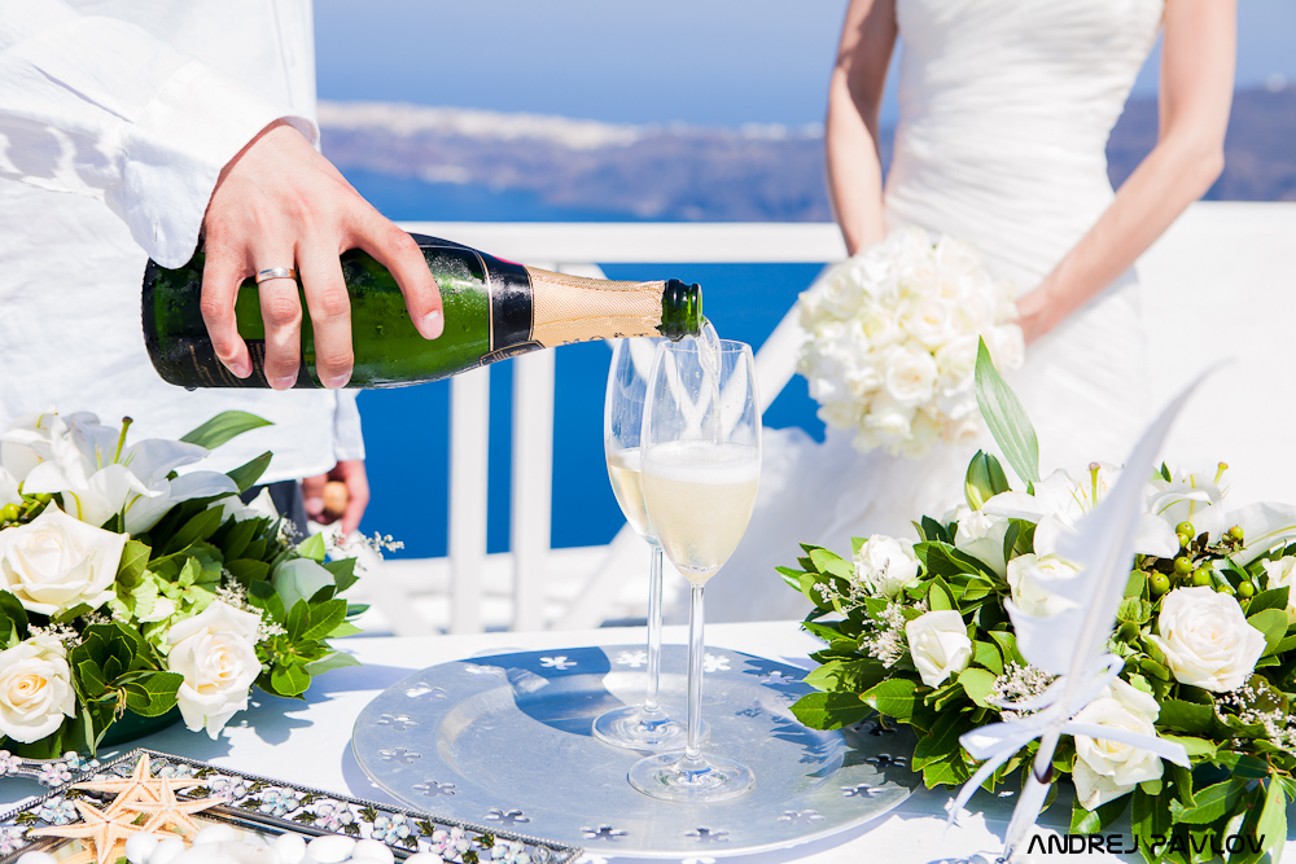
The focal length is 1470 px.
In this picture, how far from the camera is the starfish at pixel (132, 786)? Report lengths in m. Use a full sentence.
The depth of the starfish at pixel (132, 786) is 0.709 meters.
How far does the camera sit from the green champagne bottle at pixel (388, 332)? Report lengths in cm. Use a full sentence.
From where the picture was taken, the green champagne bottle at pixel (388, 332) is about 89.0 centimeters away.
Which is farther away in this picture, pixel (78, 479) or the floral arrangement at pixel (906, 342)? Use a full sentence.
Between pixel (78, 479) and the floral arrangement at pixel (906, 342), the object deeper in the scene is the floral arrangement at pixel (906, 342).
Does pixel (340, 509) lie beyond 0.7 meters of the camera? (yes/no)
Yes
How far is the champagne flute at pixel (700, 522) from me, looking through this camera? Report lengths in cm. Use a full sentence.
The camera sees the champagne flute at pixel (700, 522) at a depth of 82.0 centimeters.
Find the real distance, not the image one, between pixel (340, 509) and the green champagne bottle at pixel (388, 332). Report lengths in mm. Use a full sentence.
Going straight from pixel (340, 509) to the green champagne bottle at pixel (388, 332) covers 403 millimeters.
